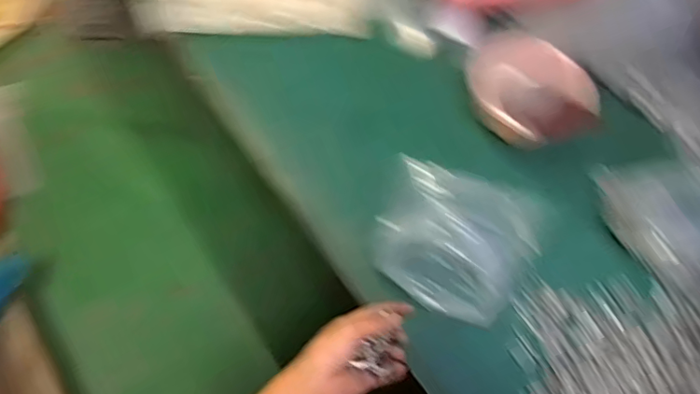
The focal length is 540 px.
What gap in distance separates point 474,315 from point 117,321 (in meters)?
1.07

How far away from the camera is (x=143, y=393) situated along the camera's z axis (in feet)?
4.55

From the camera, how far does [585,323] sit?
2.359 feet

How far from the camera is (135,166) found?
1470 mm

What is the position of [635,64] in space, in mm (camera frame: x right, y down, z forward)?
(457, -212, 868)

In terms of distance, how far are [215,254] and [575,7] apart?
1042 millimetres

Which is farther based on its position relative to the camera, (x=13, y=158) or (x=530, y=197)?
(x=13, y=158)

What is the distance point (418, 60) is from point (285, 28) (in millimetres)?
221

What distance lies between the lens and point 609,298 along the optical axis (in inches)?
29.05

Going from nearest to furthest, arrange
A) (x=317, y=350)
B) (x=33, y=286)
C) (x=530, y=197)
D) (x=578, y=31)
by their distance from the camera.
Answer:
(x=317, y=350) → (x=530, y=197) → (x=578, y=31) → (x=33, y=286)

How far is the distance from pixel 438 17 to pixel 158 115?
2.849ft

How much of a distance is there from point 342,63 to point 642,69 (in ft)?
1.58

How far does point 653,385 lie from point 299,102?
2.209ft

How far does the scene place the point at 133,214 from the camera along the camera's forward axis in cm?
147.1

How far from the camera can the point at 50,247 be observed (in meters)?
1.42

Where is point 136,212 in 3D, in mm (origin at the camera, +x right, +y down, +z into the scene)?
(-580, 42, 1473)

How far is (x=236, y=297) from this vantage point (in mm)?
1446

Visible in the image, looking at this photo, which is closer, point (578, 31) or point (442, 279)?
point (442, 279)

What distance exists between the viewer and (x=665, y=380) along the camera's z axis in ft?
2.25

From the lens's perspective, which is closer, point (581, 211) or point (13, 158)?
point (581, 211)

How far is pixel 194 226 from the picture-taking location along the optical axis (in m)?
1.48

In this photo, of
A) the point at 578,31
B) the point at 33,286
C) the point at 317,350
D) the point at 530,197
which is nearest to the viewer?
the point at 317,350

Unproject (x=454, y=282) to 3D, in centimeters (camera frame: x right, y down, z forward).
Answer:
(14.0, 11.5, 72.8)
